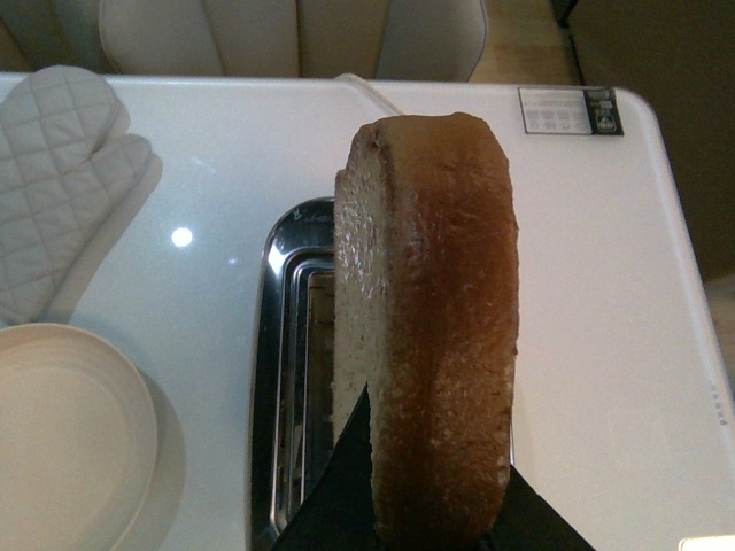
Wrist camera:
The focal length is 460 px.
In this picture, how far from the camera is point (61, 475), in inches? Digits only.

15.5

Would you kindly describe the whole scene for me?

A dark gripper holds a thick slice of bread with a brown crust over a shiny metal appliance that looks like a toaster. It sits on a glossy white table, with a quilted grey oven mitt and a pale plate on the left. A light-coloured chair is visible behind the table, and a printed label is stuck near the table's far right corner.

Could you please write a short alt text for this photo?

A slice of bread held by a gripper above a shiny metal appliance on a white table.

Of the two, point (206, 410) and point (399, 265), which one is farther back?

point (206, 410)

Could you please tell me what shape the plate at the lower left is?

The plate is round.

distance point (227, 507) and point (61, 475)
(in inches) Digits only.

5.8

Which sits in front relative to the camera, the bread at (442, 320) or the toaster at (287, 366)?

bread

